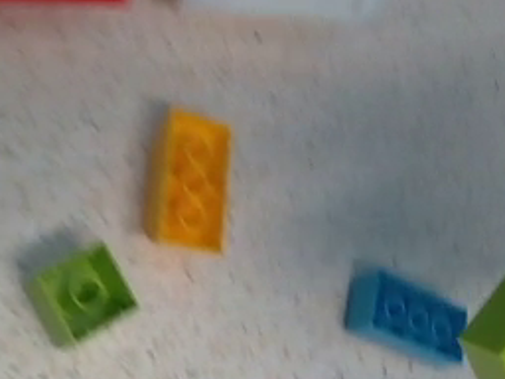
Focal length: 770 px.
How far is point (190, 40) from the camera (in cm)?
39.3
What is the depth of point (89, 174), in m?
0.342
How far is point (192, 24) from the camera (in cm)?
39.6
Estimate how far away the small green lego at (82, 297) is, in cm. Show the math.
Actual span ≈ 3.3 cm
Endpoints: (59, 257), (100, 329)
Span in pixels = √((100 - 59)² + (329 - 257)²) = 83 px
Distance from the camera = focal length · actual span / span in pixels = 770 · 3.3 / 83 = 30.6 cm
